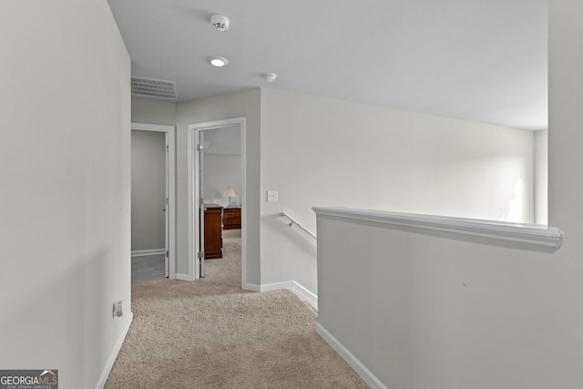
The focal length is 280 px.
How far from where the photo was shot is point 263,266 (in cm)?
323

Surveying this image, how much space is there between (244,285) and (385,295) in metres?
2.12

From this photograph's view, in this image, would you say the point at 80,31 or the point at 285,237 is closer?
the point at 80,31

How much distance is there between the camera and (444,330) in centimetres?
119

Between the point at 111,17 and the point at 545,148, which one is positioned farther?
the point at 545,148

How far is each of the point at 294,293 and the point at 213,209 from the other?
2175 mm

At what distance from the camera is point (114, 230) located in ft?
6.40

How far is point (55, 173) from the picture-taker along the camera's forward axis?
1102 millimetres

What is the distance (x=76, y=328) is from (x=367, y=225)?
5.12ft

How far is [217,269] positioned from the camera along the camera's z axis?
416 cm

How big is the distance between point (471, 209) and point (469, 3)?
408 centimetres

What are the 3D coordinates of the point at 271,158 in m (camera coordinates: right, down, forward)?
(-0.23, -0.43, 3.28)

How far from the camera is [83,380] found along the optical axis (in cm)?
137

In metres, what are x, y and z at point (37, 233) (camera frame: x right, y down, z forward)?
(-0.89, 0.14, 0.98)

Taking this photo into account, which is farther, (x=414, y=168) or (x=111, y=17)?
(x=414, y=168)

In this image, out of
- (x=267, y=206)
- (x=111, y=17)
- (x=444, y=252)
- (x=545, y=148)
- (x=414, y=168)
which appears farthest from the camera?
(x=545, y=148)

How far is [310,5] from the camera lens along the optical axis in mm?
1854

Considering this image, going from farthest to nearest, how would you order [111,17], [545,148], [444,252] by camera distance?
[545,148] → [111,17] → [444,252]

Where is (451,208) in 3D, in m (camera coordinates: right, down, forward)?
(2.70, 0.23, 4.72)

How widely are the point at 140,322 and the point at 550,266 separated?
279 cm

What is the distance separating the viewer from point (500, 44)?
2.33 metres

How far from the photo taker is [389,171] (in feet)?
13.5

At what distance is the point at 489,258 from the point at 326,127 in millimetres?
2856
